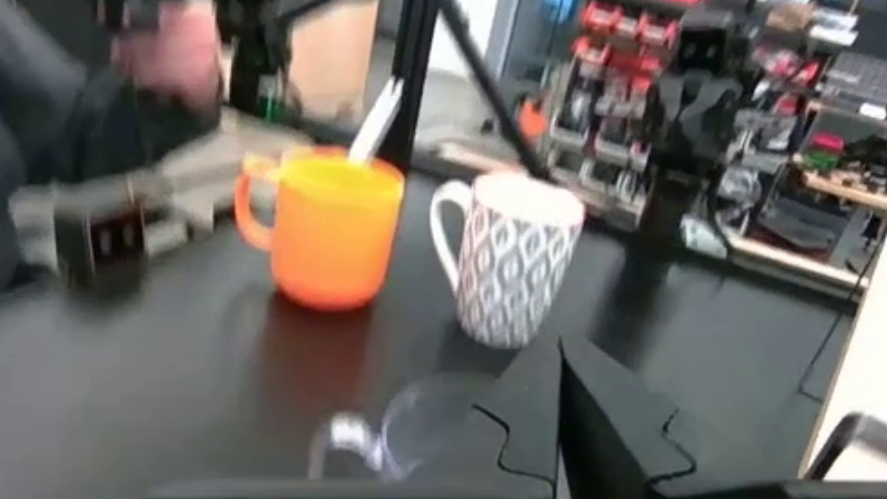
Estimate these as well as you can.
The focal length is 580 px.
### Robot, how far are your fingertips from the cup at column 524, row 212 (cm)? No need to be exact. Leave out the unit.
28

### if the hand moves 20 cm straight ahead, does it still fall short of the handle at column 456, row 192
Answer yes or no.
yes

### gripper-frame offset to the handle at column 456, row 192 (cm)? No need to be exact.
4 left, then 5 down, then 32 forward

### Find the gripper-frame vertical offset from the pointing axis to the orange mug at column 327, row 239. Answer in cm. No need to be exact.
7 down

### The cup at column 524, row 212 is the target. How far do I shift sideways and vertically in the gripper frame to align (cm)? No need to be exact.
1 right, then 5 down

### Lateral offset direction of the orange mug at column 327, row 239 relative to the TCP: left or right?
left

